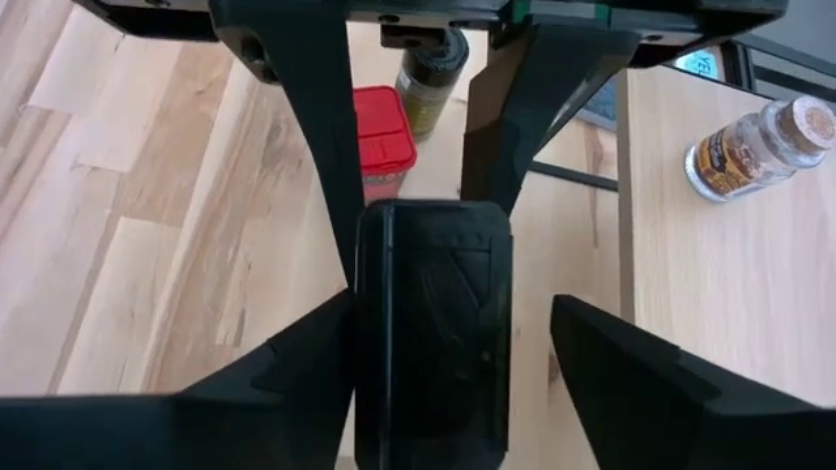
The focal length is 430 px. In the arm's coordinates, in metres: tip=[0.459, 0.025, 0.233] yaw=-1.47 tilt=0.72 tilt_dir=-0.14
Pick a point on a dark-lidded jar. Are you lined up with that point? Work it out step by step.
Dark-lidded jar: pixel (431, 59)
Spot straight below the gripper: (461, 310)
Gap right in the image ≈ 0.023 m (measured parallel to the ground, though from here the point appears left of the landing spot)
Gap up in the image ≈ 0.195 m
Image right, in the arm's axes = (cos(yaw), sin(yaw)) = (cos(-1.47), sin(-1.47)) = (0.101, -0.995)
Image up, in the arm's axes = (-sin(yaw), cos(yaw)) = (0.995, 0.101)
Move = gap right × image right + gap up × image up = 0.023 × (0.101, -0.995) + 0.195 × (0.995, 0.101) = (0.196, -0.003) m
Target = tip + move = (0.459, 0.025) + (0.196, -0.003) = (0.655, 0.022) m
Length of the move = √(0.196² + (-0.003)²) = 0.196 m
Lined up (within 0.02 m)? 0.196 ≥ 0.02, so no
